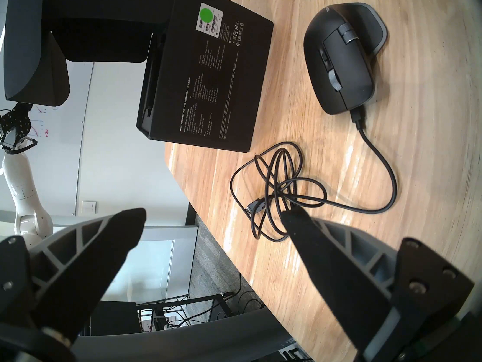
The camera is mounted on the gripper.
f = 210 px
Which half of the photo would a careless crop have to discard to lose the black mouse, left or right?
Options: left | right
right
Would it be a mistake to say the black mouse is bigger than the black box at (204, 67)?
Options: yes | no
yes
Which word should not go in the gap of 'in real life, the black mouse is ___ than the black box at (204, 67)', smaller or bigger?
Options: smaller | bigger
bigger
